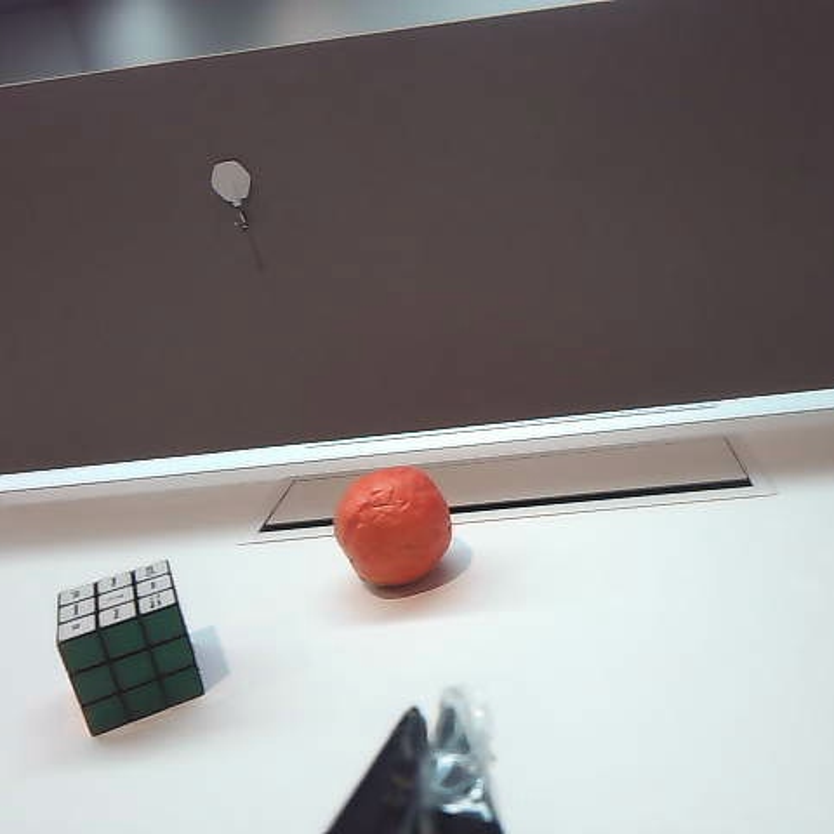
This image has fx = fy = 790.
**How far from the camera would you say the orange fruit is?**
Roughly 46.7 cm.

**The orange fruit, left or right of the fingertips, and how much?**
Left: 6.7 cm.

